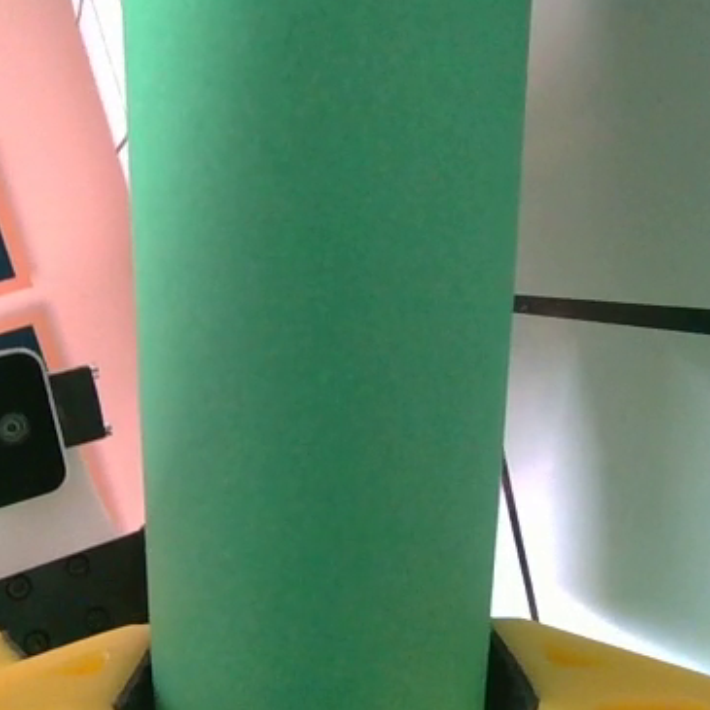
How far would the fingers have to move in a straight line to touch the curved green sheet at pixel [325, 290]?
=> Estimated at 5.2 centimeters.
